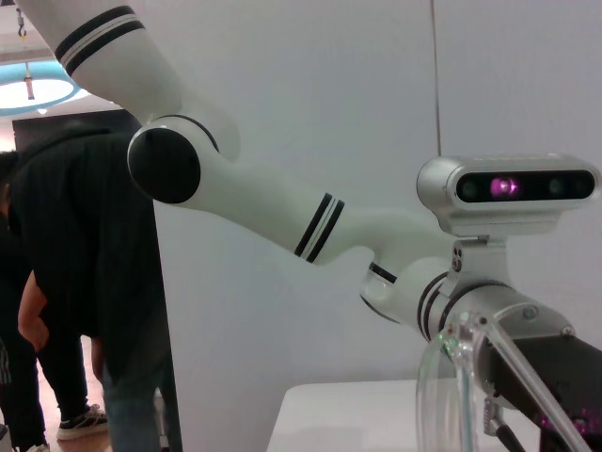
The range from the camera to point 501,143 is 0.70 m.
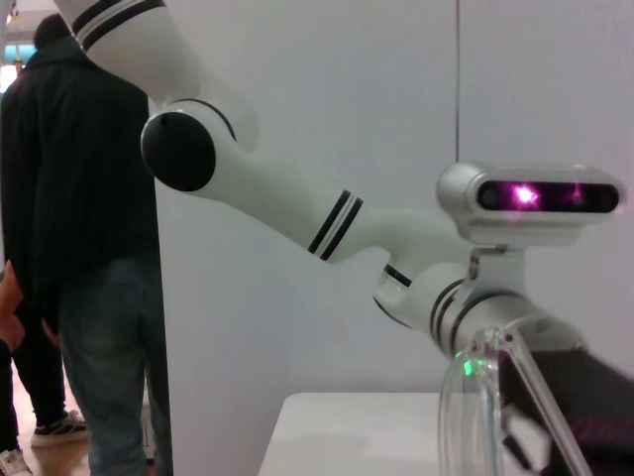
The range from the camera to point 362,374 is 0.77 m.
